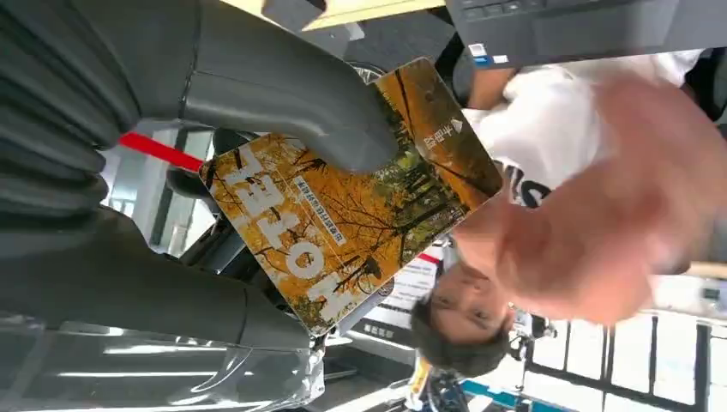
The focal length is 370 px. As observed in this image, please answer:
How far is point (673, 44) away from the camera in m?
0.372

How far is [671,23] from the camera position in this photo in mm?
349

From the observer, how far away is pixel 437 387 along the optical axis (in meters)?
1.915
